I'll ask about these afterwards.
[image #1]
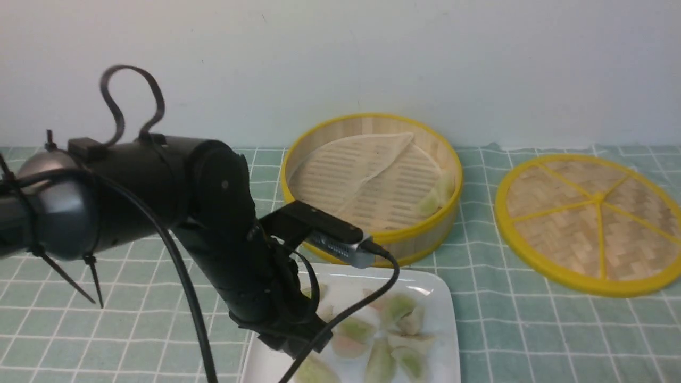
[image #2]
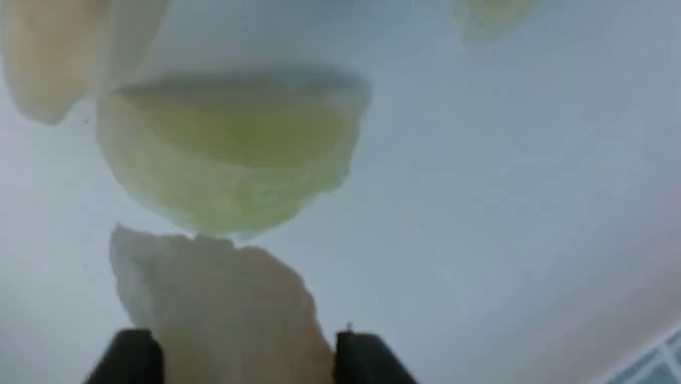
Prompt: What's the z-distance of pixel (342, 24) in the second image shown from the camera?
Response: 20.0 cm

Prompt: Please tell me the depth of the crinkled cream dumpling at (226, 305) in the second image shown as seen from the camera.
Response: 10.8 cm

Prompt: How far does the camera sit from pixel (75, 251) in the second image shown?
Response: 19.1 cm

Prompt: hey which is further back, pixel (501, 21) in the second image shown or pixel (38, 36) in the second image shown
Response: pixel (501, 21) in the second image shown

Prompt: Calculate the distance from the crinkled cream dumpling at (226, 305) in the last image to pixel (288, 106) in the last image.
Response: 9.0 cm

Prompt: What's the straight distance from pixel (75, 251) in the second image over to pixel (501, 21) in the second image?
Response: 10.7 cm

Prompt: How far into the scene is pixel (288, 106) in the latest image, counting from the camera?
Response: 19.2 cm

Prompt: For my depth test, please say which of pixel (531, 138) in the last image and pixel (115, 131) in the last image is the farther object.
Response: pixel (531, 138) in the last image

